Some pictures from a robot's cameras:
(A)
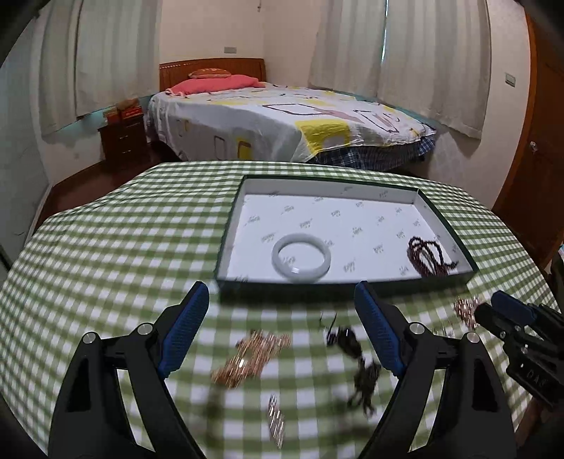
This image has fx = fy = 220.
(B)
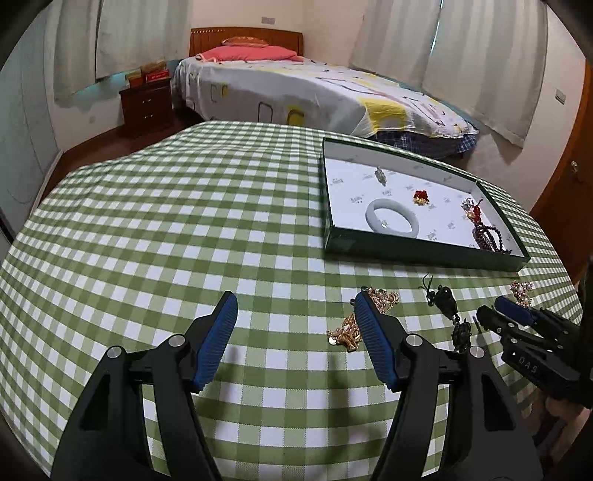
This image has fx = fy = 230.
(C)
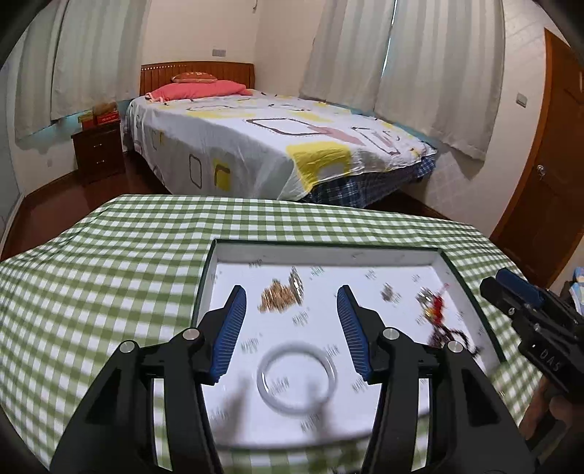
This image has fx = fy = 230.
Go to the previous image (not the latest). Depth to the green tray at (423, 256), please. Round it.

21 cm.

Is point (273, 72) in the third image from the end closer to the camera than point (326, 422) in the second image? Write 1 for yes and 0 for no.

0

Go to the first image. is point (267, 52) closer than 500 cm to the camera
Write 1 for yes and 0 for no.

1

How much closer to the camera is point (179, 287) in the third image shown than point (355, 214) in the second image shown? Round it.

3 cm.

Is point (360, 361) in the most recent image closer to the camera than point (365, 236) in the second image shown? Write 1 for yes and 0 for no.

1

